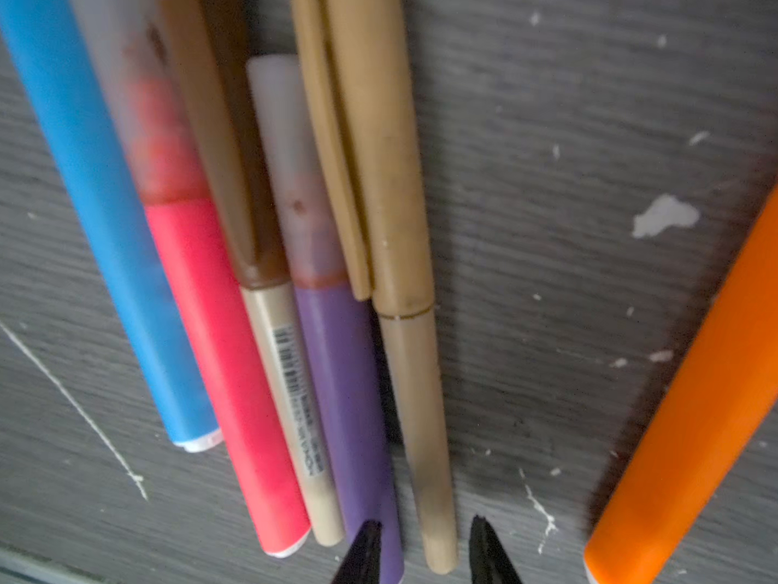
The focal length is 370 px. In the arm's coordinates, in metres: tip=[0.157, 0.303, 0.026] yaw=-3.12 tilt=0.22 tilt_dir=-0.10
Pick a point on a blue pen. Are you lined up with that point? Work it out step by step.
Blue pen: at (37, 25)
Going straight down, the gripper lands at: (430, 516)
Offset right in the picture ≈ -0.065 m
Offset up in the picture ≈ 0.102 m
Picture right, in the arm's axes = (cos(yaw), sin(yaw)) = (cos(-3.12), sin(-3.12)) = (-1.000, -0.022)
Picture up, in the arm's axes = (-sin(yaw), cos(yaw)) = (0.022, -1.000)
Move = offset right × picture right + offset up × picture up = -0.065 × (-1.000, -0.022) + 0.102 × (0.022, -1.000) = (0.067, -0.101) m
Goal = tip + move = (0.157, 0.303) + (0.067, -0.101) = (0.224, 0.202) m
Length of the move = √(0.067² + (-0.101)²) = 0.121 m
Lined up (within 0.02 m)? 0.121 ≥ 0.02, so no
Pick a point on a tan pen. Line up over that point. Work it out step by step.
Tan pen: at (358, 80)
Going straight down, the gripper lands at: (430, 516)
Offset right in the picture ≈ -0.010 m
Offset up in the picture ≈ 0.094 m
Picture right, in the arm's axes = (cos(yaw), sin(yaw)) = (cos(-3.12), sin(-3.12)) = (-1.000, -0.022)
Picture up, in the arm's axes = (-sin(yaw), cos(yaw)) = (0.022, -1.000)
Move = offset right × picture right + offset up × picture up = -0.010 × (-1.000, -0.022) + 0.094 × (0.022, -1.000) = (0.012, -0.094) m
Goal = tip + move = (0.157, 0.303) + (0.012, -0.094) = (0.169, 0.209) m
Length of the move = √(0.012² + (-0.094)²) = 0.095 m
Already lined up (within 0.02 m)? 0.095 ≥ 0.02, so no
